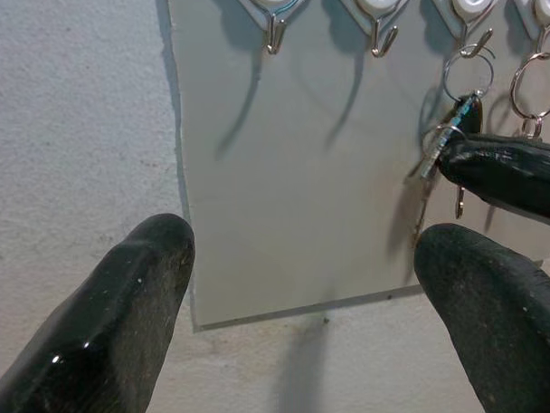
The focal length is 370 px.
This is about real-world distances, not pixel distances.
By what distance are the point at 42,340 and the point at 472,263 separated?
8.1cm

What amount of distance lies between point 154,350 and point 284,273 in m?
0.172

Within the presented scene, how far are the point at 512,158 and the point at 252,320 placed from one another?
0.181 metres

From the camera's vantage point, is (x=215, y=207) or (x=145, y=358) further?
(x=215, y=207)

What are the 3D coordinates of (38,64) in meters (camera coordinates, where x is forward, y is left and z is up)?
(0.177, 0.114, 0.068)

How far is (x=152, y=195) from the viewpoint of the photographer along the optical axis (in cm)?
20.9

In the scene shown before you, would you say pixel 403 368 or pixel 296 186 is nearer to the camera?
pixel 296 186

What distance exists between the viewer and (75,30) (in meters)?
0.176

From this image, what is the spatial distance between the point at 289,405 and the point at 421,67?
0.260m

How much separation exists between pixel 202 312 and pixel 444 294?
0.183m

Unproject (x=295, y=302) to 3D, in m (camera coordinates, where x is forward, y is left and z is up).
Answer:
(0.255, -0.015, -0.067)

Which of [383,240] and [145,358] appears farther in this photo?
[383,240]

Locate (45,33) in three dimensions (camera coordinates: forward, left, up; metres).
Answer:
(0.174, 0.108, 0.082)

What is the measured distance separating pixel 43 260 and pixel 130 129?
0.089 metres

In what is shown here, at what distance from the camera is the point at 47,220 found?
0.201 meters

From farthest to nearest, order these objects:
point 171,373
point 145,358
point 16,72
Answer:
point 171,373, point 16,72, point 145,358

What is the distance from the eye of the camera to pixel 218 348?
0.828ft

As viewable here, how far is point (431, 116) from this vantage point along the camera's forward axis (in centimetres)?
23.3

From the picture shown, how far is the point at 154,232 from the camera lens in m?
0.087

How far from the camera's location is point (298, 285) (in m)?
0.251

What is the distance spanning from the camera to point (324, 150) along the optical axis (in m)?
0.223

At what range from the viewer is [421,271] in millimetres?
98

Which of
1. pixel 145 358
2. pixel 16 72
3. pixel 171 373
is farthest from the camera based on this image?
pixel 171 373
